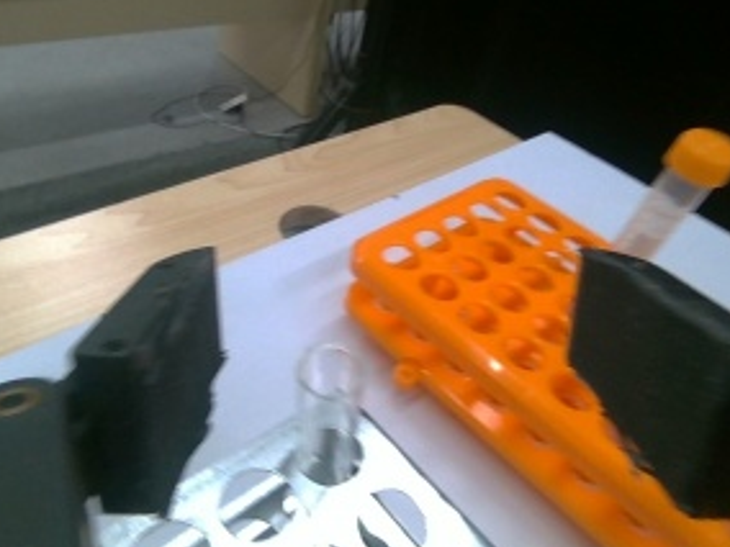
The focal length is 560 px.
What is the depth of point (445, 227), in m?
0.277
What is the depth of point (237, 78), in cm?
200.1
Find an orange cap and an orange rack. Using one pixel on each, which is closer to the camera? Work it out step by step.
Orange cap: pixel (705, 155), depth ≈ 19.3 cm
Orange rack: pixel (466, 270), depth ≈ 26.0 cm
Compare the depths: 19.3 < 26.0
Answer: orange cap
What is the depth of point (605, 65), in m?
1.032
